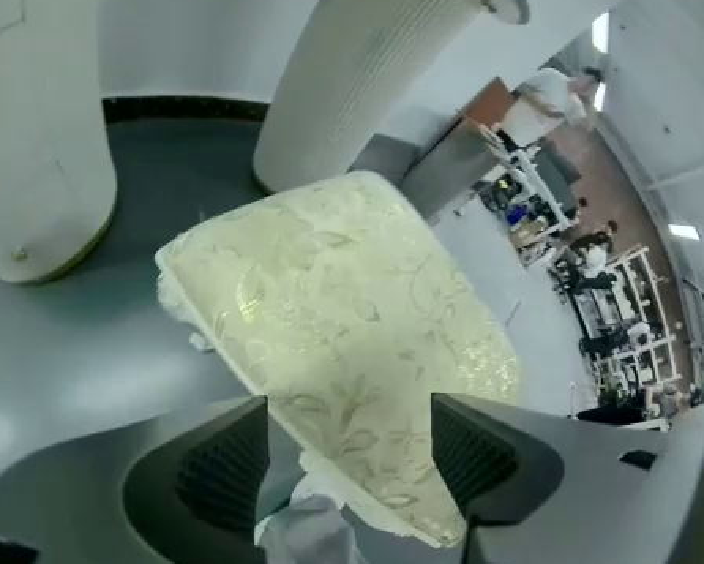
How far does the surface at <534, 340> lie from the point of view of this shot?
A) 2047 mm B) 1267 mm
A)
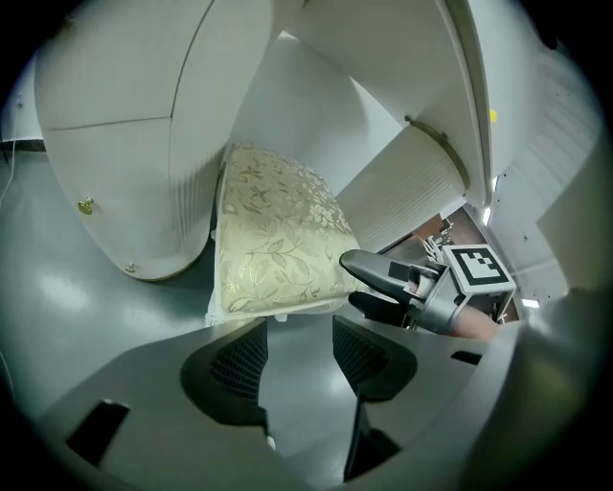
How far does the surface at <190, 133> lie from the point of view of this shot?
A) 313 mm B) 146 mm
B)
